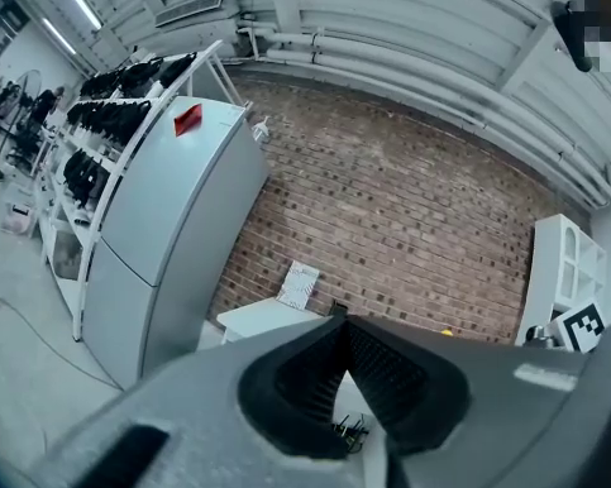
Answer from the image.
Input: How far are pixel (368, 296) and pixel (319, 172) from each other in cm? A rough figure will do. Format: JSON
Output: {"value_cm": 88}
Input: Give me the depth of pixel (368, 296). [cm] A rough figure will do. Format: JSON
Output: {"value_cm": 111}
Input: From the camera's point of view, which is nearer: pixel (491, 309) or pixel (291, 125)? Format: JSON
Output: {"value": "pixel (491, 309)"}
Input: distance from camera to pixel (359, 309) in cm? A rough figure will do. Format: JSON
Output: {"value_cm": 110}
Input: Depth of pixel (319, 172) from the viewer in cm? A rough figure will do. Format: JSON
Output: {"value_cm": 126}
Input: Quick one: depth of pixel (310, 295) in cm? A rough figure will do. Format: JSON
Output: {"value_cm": 116}
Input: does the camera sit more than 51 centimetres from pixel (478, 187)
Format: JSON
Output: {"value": true}
